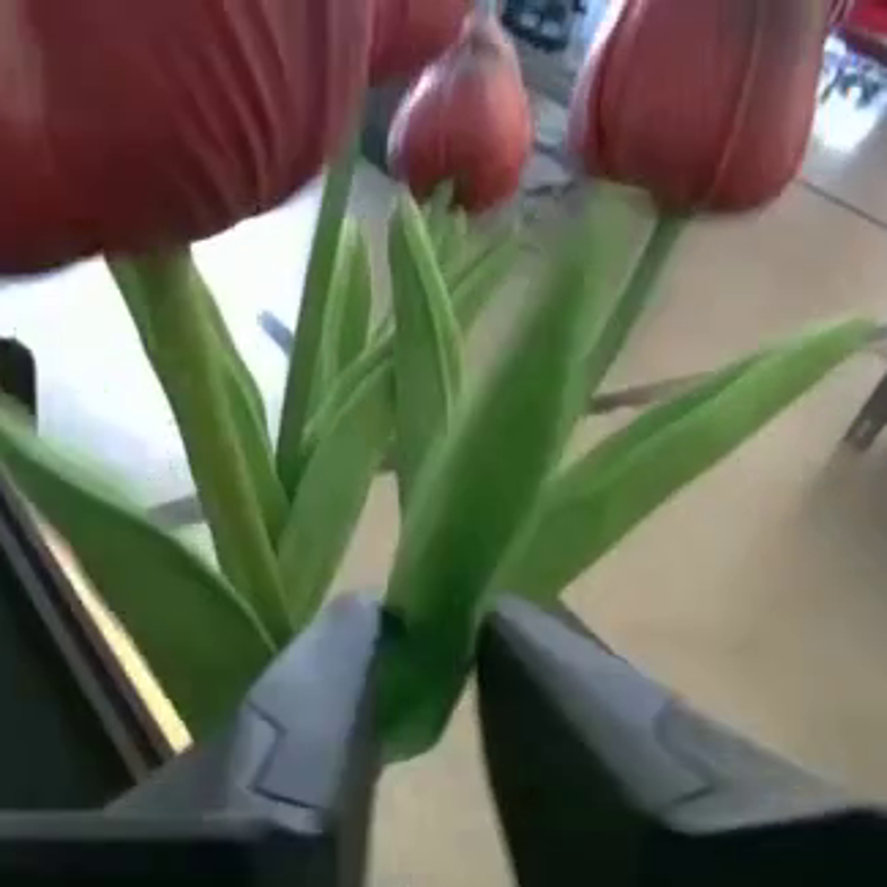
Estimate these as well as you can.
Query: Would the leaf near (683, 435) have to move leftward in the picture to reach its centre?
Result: yes
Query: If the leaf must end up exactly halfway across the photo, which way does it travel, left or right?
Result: left
